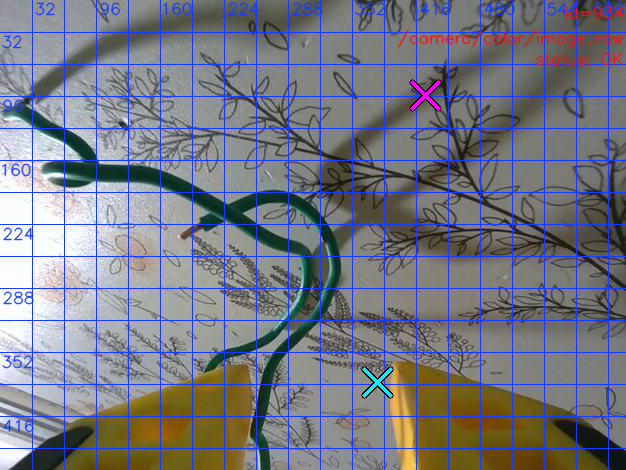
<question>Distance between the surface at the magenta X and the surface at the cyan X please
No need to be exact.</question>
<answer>~9 centimeters</answer>
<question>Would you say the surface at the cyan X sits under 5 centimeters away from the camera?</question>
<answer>no</answer>
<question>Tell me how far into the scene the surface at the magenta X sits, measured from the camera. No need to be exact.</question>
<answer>~6 centimeters</answer>
